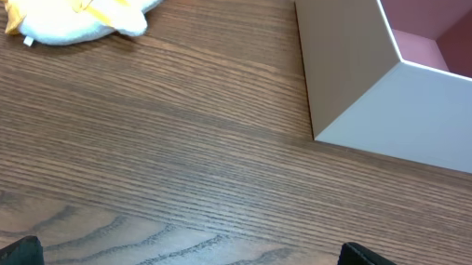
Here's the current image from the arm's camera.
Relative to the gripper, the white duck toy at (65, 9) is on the left.
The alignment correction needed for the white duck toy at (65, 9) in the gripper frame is 90mm to the left and 65mm up.
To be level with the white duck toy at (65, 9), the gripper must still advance 163mm.
